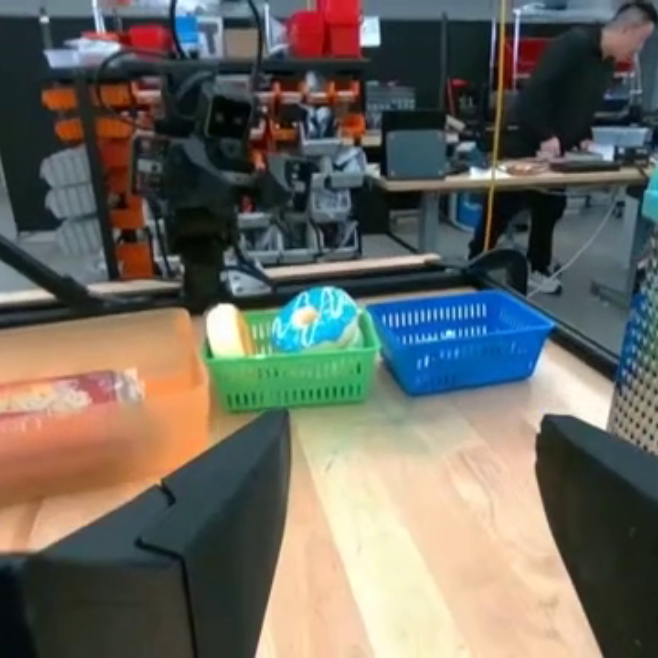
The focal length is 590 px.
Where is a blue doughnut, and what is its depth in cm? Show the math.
Location: (317, 322)
Edges: (275, 323), (357, 315)
Apparent span = √((357 - 275)² + (323 - 315)²) = 82 px
True span ≈ 7.6 cm
Distance from the camera = focal length · true span / apparent span = 590 · 7.6 / 82 = 54.7 cm
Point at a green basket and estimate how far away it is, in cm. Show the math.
Location: (324, 377)
Edges: (207, 364), (377, 352)
Apparent span = √((377 - 207)² + (364 - 352)²) = 170 px
True span ≈ 14.1 cm
Distance from the camera = focal length · true span / apparent span = 590 · 14.1 / 170 = 48.9 cm
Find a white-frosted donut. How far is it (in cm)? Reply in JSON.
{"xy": [227, 329], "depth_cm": 51.1}
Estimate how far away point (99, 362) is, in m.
0.563
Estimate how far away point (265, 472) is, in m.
0.086
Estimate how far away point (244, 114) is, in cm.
57.5
